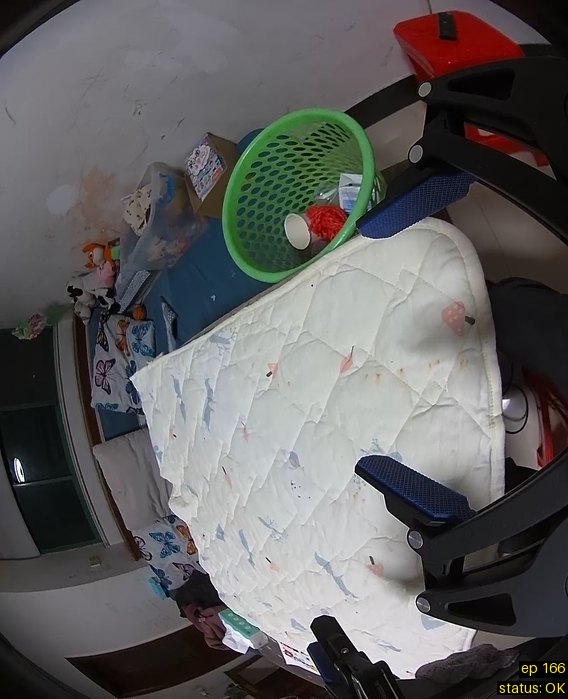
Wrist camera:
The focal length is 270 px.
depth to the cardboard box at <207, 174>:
31 inches.
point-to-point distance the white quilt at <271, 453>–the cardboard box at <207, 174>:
35 inches.
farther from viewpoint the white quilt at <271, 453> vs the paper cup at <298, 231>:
The paper cup.
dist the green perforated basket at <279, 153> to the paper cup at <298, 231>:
6 inches.
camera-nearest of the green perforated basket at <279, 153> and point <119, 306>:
The green perforated basket at <279, 153>.
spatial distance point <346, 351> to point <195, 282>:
35 inches.
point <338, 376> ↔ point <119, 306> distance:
64 inches.
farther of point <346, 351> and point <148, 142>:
Point <148, 142>.
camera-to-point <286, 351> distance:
11 inches.
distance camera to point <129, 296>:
54 inches.
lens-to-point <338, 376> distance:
10 inches.
